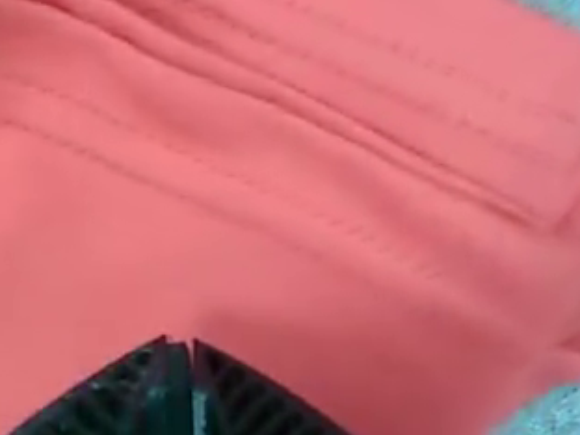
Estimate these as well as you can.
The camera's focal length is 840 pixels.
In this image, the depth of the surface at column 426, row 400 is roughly 15 cm.
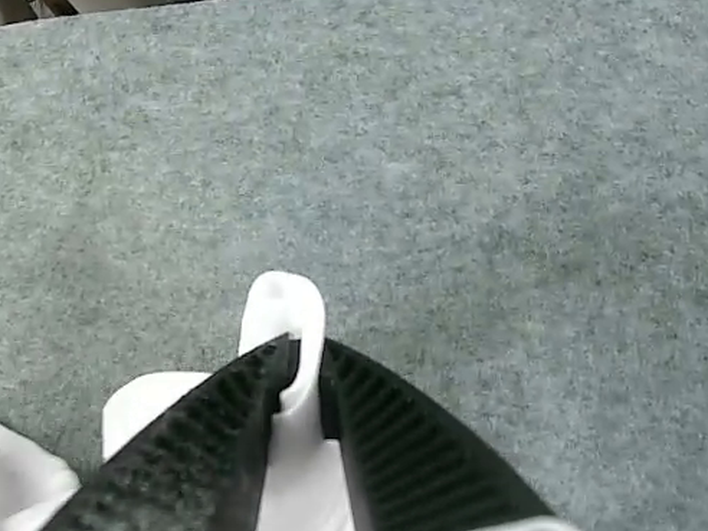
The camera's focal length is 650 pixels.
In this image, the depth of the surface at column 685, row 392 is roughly 25 cm.
